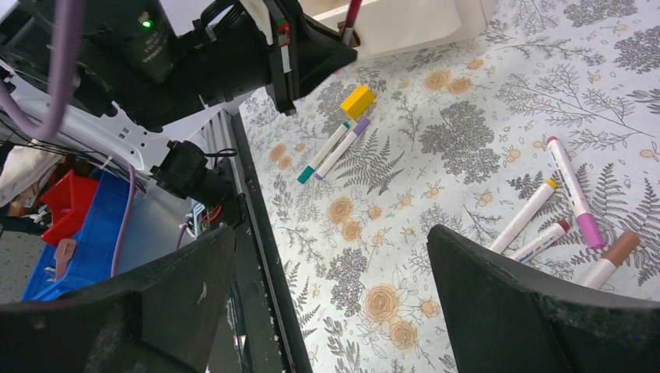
Input: Suppose we store range-from-camera for the brown end cap near (626,242) and the yellow block near (360,99). Which gets the minimum of the two ranges, the yellow block near (360,99) or the brown end cap near (626,242)?
Output: the brown end cap
Input: If someone looked at this image through the back of the sheet, on which side of the brown end cap near (626,242) would they see the yellow block near (360,99), left or right?
Output: right
Input: Going from the bottom of the image toward the top, which do you get to later: the brown end cap near (626,242) or the yellow block near (360,99)?
Output: the yellow block
Input: Judging sizes from this photo as if everything were the same distance away, would you overestimate or underestimate the size of the brown end cap near (626,242) relative to the yellow block near (360,99)?
Output: overestimate
Input: In Hebrew reading order, which of the brown end cap near (626,242) or the yellow block near (360,99) would be read first?
Output: the brown end cap
